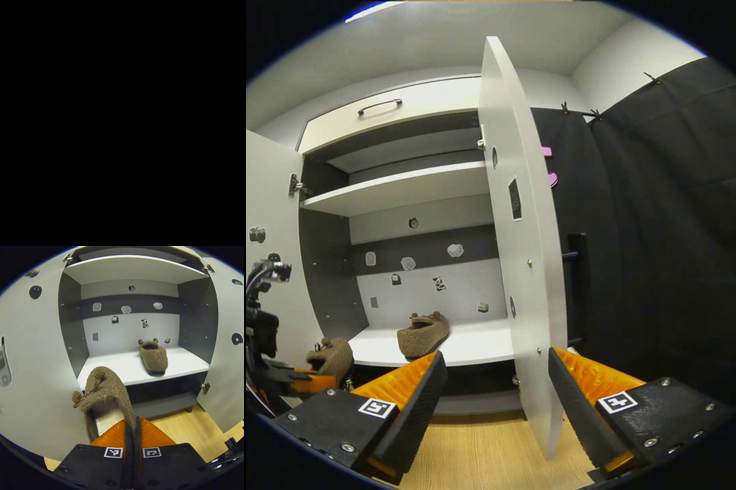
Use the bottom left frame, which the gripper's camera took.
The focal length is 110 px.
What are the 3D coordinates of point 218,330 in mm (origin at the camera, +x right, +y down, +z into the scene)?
(332, -154, 245)

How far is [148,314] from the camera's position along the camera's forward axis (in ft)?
1.550

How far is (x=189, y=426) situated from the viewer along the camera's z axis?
37.3cm

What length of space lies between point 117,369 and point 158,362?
0.142m

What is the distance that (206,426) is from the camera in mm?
327

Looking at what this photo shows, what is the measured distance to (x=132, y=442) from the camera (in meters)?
0.075

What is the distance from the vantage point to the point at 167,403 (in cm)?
40.0

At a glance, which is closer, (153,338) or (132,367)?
(132,367)

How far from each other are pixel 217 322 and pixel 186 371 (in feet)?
0.808

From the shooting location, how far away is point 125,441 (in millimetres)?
79

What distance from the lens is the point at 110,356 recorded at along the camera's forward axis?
19.27 inches

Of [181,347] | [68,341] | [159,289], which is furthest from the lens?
[181,347]

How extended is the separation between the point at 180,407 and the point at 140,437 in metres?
0.371

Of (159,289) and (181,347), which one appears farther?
(181,347)

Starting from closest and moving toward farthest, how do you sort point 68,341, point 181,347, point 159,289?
point 68,341 → point 159,289 → point 181,347

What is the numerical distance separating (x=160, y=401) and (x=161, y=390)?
0.079 metres

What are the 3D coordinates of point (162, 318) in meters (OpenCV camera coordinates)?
(0.203, -0.295, 0.484)

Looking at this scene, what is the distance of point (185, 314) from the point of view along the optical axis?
424 millimetres

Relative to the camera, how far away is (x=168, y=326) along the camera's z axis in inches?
20.04

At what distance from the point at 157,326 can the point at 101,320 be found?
0.943ft

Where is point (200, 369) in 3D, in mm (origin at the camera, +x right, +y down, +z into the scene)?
(267, 5, 303)

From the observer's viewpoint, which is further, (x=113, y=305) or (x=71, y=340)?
(x=113, y=305)

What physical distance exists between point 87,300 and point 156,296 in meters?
0.341
